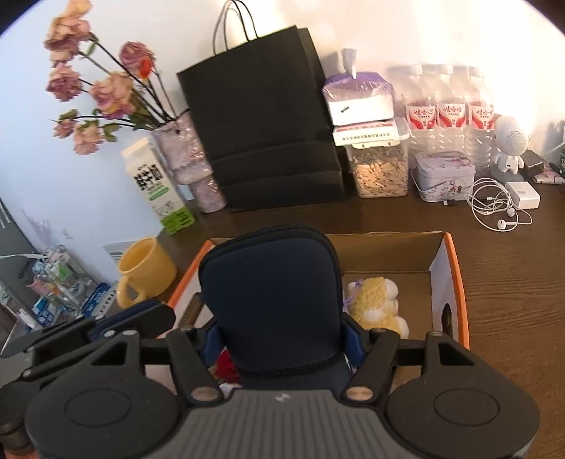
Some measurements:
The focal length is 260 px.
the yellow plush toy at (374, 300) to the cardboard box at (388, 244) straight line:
3.3 inches.
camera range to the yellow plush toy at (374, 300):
9.7 inches.
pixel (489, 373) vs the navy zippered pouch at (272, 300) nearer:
Pixel (489, 373).
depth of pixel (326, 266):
4.0 inches.
